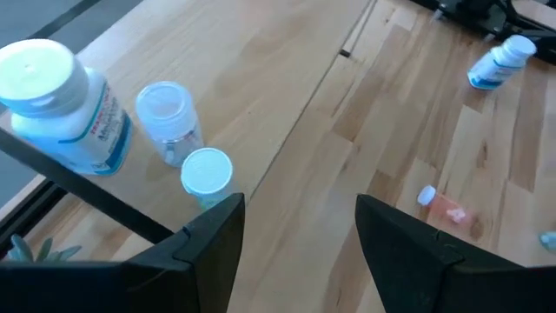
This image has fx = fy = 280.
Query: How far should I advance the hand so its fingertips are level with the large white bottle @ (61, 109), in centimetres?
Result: ~4.5 cm
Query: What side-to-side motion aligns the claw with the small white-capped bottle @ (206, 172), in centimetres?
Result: left 4.9 cm
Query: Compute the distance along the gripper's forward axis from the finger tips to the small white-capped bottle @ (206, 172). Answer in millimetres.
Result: ~39 mm
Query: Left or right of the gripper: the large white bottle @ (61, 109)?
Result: left
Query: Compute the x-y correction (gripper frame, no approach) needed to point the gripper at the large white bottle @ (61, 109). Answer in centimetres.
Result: left 12.2 cm; up 3.1 cm
